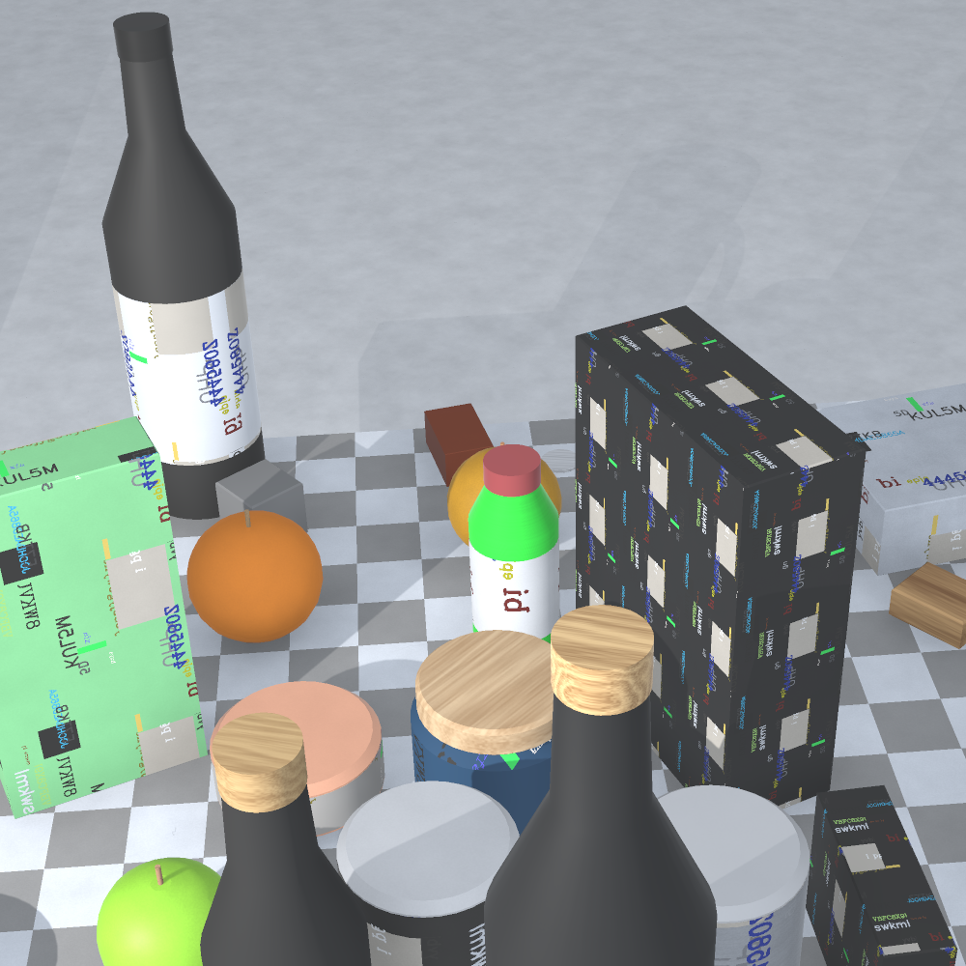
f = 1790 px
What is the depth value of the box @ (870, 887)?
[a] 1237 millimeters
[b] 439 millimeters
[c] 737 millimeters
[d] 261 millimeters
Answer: c
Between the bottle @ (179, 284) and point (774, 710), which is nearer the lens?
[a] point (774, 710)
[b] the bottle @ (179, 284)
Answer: a
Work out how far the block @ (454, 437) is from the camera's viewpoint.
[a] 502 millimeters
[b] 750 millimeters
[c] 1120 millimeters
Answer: c
